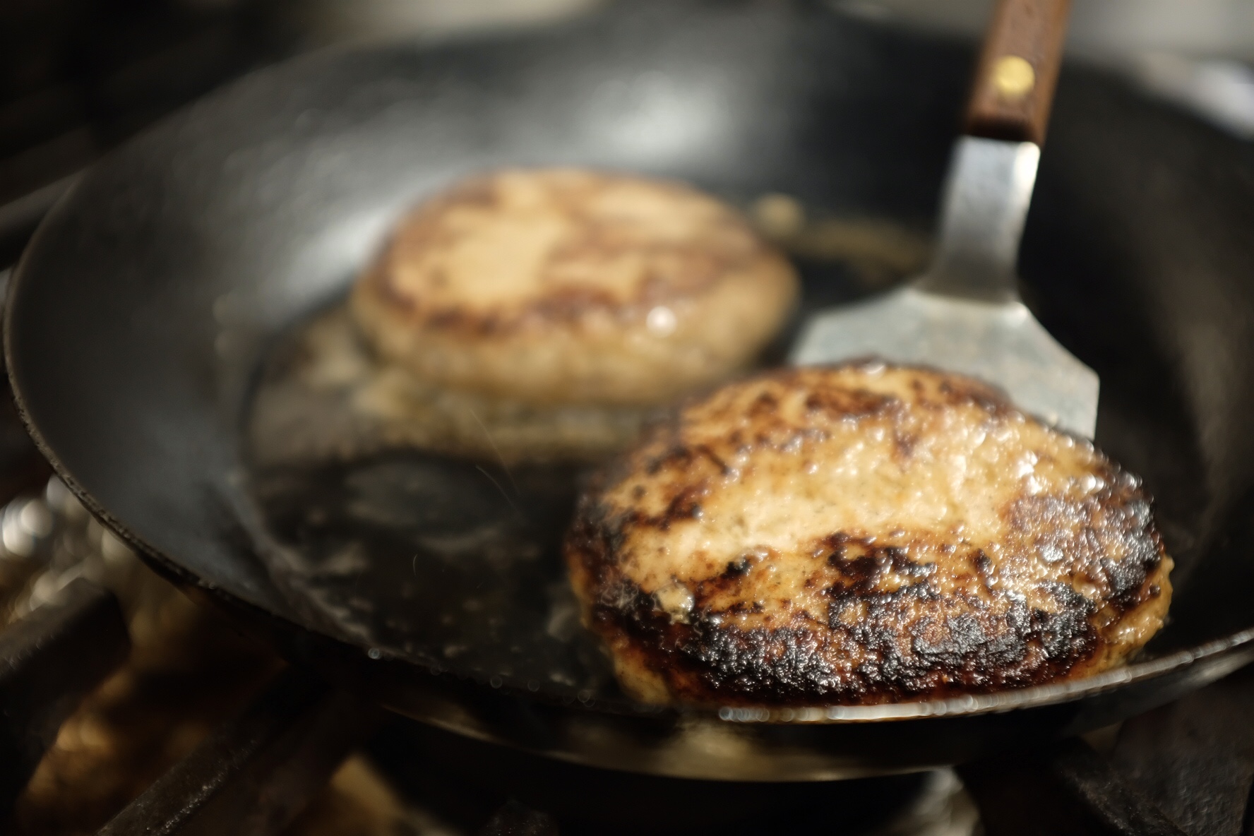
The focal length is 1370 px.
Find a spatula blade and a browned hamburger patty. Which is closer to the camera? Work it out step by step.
Spatula blade: at (962, 350), depth ≈ 32.9 cm
Browned hamburger patty: at (863, 544), depth ≈ 26.0 cm
Comparison: 26.0 < 32.9
Closer: browned hamburger patty
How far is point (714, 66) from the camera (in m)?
0.449
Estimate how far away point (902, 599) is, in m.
0.251
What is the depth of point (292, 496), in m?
0.330
